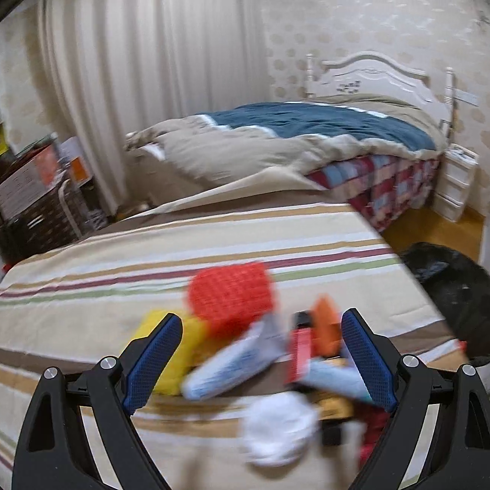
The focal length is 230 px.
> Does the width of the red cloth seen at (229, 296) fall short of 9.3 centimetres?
Yep
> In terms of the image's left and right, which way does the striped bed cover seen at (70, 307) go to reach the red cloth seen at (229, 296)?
Right
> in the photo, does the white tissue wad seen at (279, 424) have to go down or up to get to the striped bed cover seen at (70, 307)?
Up
